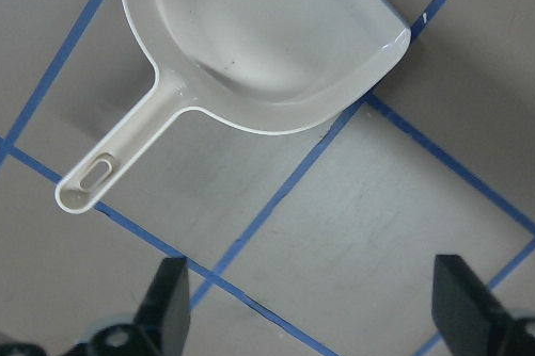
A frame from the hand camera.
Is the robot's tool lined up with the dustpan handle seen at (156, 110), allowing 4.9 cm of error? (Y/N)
N
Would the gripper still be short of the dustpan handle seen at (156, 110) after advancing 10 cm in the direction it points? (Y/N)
Y
